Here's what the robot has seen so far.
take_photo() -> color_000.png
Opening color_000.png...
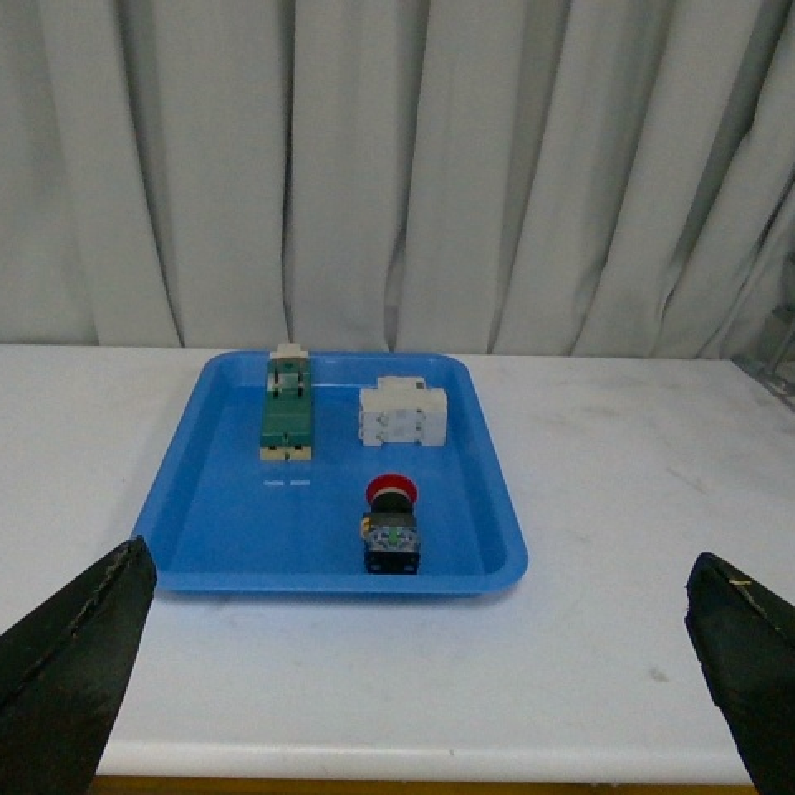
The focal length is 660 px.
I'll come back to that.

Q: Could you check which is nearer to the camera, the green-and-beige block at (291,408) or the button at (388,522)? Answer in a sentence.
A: Comparing the green-and-beige block at (291,408) and the button at (388,522), the smaller distance from the camera belongs to the button.
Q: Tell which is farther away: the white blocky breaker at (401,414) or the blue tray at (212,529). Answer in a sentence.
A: Measured from the camera, the farther of the white blocky breaker at (401,414) and the blue tray at (212,529) is the white blocky breaker.
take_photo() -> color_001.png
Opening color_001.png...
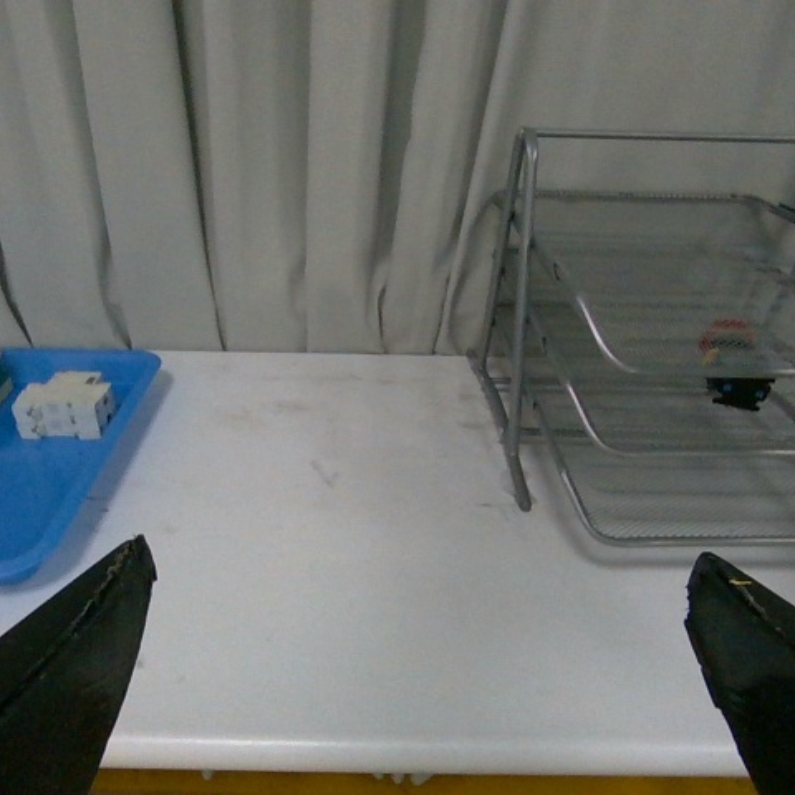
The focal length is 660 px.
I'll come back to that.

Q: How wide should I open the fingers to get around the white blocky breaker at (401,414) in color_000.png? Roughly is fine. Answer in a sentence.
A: The white blocky breaker at (401,414) in color_000.png measures 75mm across.
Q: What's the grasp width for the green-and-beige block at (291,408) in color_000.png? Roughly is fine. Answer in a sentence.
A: To fit around the green-and-beige block at (291,408) in color_000.png, the fingers should spread 42mm.
